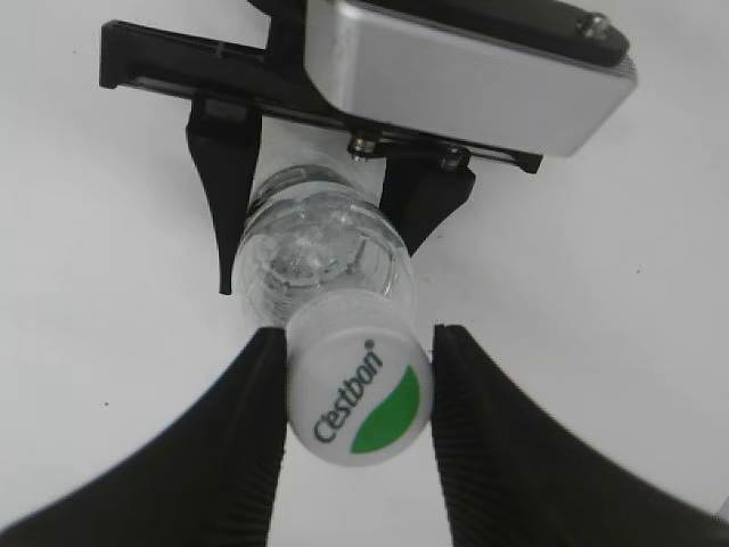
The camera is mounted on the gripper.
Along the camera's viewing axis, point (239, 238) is 20.1 centimetres out.
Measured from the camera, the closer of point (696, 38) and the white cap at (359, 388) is the white cap at (359, 388).
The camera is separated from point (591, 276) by 32.6 centimetres.
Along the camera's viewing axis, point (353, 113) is 12.3 centimetres out.
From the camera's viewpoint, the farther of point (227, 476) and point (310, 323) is point (310, 323).
